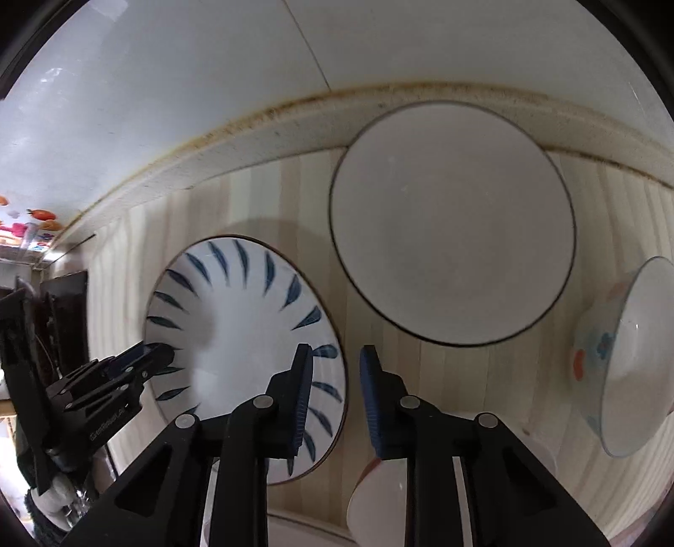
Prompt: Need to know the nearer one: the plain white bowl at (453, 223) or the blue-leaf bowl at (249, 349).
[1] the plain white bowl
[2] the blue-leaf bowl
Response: 1

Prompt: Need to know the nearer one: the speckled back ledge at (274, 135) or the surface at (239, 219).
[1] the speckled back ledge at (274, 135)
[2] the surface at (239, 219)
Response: 1

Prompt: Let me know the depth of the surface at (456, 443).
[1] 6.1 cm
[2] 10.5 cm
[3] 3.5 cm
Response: 1

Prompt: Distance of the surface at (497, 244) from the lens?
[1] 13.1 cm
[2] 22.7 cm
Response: 1

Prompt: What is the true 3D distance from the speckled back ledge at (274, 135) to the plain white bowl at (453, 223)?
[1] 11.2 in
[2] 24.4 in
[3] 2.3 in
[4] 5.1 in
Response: 4

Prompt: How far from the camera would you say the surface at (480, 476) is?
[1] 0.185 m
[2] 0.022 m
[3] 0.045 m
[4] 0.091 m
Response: 3

